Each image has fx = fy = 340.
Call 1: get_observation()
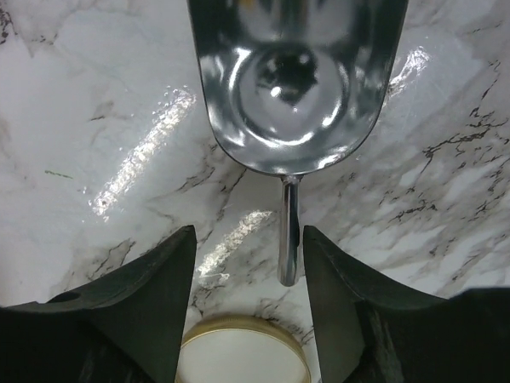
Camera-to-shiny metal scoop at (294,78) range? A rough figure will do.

122 mm

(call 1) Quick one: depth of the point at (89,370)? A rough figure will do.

63 mm

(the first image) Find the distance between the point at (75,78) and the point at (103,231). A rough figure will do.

76 mm

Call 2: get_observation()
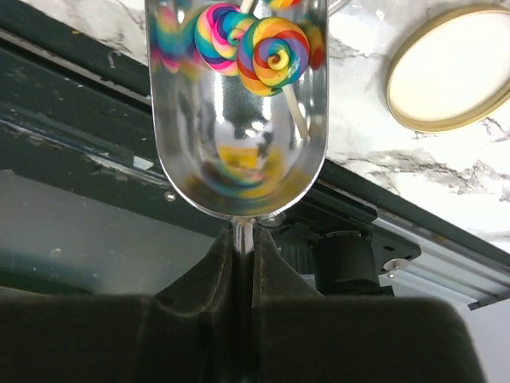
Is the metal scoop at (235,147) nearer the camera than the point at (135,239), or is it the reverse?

the metal scoop at (235,147)

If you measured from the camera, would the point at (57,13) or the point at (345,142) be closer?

the point at (57,13)

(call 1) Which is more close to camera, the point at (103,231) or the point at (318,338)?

the point at (318,338)

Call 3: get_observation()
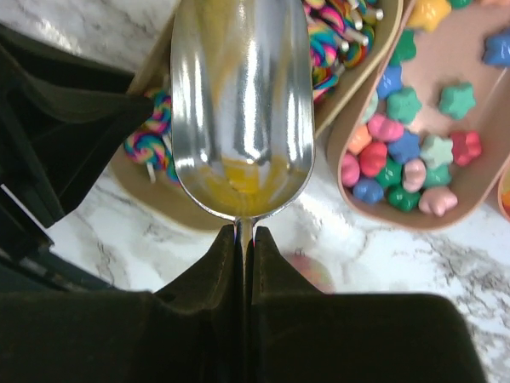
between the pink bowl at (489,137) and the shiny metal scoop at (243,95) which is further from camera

the pink bowl

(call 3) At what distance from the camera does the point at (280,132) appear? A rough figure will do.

135 mm

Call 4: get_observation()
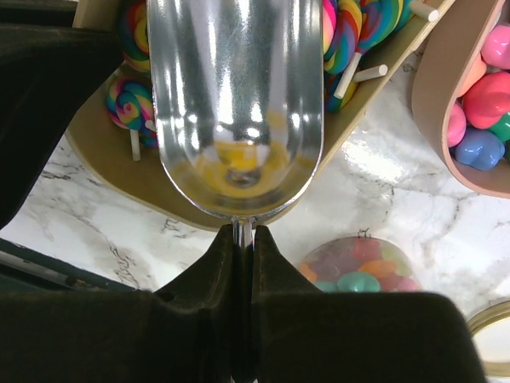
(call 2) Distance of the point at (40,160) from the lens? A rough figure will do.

280 mm

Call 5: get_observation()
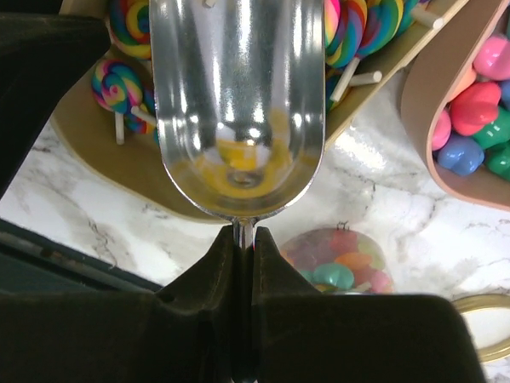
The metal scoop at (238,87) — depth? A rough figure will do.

111 mm

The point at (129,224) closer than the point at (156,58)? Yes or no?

no

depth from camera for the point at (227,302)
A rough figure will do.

73 mm

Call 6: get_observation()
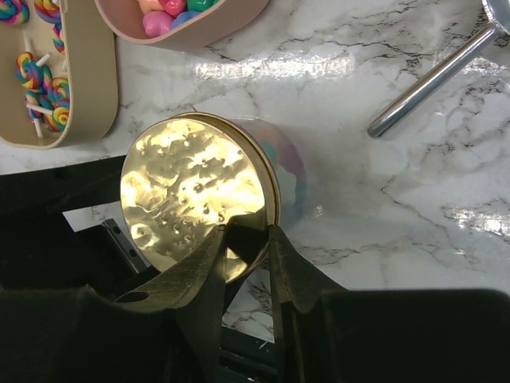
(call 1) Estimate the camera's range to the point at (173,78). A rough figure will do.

144 mm

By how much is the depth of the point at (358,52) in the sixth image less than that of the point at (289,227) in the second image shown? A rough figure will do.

176 mm

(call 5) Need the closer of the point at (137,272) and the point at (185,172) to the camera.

the point at (185,172)

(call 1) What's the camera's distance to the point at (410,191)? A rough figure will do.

158 mm

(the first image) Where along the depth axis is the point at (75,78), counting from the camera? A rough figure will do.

146 mm

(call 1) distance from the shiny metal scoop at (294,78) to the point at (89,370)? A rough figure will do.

106 mm

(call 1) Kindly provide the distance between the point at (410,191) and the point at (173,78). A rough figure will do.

121 mm

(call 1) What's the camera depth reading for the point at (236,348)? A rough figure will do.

201 mm

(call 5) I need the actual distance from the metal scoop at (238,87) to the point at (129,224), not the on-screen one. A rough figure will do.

144 mm

